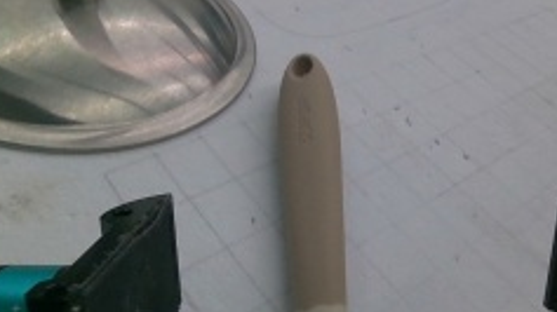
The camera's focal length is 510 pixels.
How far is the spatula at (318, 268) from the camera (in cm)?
16.4
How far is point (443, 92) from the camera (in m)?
0.255
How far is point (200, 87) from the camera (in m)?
0.213
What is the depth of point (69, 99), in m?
0.189
